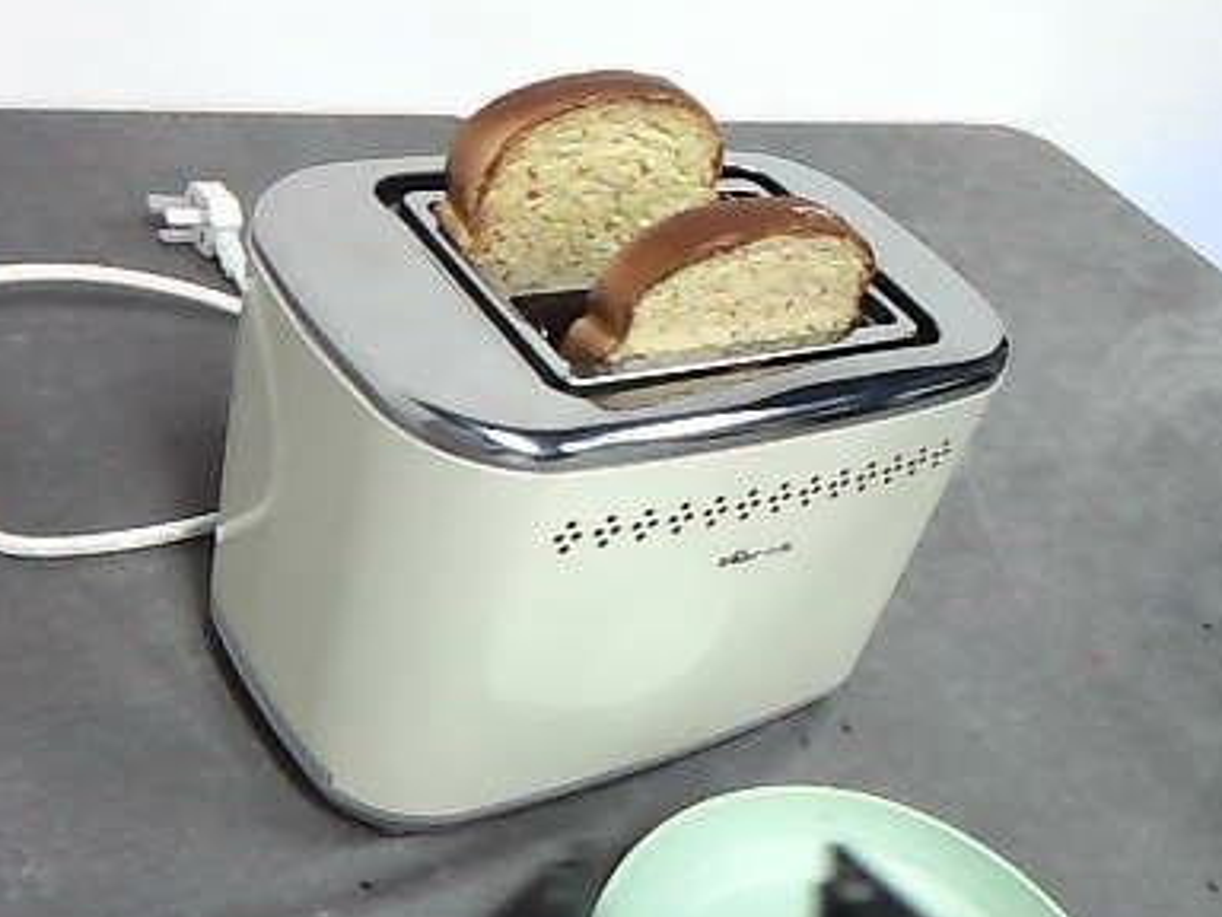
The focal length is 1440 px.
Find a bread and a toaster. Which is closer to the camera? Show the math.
Bread: pixel (574, 160), depth ≈ 45.4 cm
Toaster: pixel (517, 574), depth ≈ 41.1 cm
Compare the depths: 41.1 < 45.4
Closer: toaster
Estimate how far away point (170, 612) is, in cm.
54.6
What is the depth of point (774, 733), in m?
0.59
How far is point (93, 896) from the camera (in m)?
0.45
